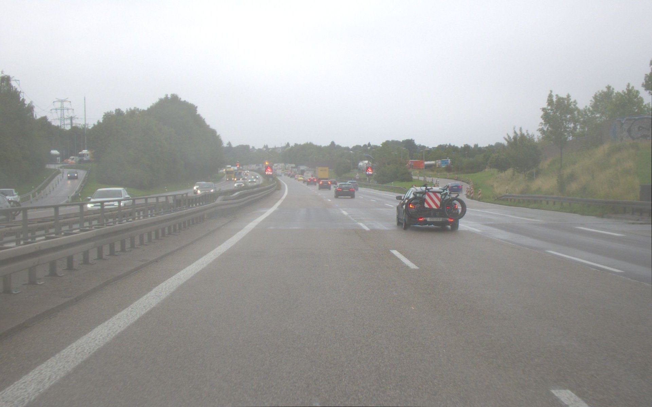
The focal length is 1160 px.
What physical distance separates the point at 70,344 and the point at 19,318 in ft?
4.98

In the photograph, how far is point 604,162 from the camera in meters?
79.8

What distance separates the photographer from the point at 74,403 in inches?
325

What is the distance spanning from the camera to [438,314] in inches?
538

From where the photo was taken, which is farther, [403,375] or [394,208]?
[394,208]

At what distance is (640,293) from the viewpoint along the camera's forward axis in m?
16.7

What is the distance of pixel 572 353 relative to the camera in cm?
1075

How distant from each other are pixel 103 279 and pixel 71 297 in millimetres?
2649

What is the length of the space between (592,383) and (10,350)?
17.2 feet

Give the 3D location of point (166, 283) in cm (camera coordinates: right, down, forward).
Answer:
(-236, 125, 1740)

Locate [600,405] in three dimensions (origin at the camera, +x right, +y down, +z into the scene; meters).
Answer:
(1.94, 1.44, 8.16)

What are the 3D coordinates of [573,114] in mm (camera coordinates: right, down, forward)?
(16781, -5712, 78405)

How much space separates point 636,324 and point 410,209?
2743 cm

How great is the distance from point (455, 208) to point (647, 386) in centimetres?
2786

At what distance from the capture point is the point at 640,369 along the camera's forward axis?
389 inches

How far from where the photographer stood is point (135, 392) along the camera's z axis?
857 cm

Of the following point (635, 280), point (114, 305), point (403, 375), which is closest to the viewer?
point (403, 375)

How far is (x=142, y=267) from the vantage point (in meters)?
19.8

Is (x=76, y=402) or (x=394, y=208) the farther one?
(x=394, y=208)

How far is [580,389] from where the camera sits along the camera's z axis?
8711 millimetres

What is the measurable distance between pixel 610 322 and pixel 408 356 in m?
3.81

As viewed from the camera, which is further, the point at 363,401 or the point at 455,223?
the point at 455,223

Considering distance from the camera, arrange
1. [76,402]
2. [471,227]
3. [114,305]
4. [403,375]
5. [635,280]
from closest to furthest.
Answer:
1. [76,402]
2. [403,375]
3. [114,305]
4. [635,280]
5. [471,227]
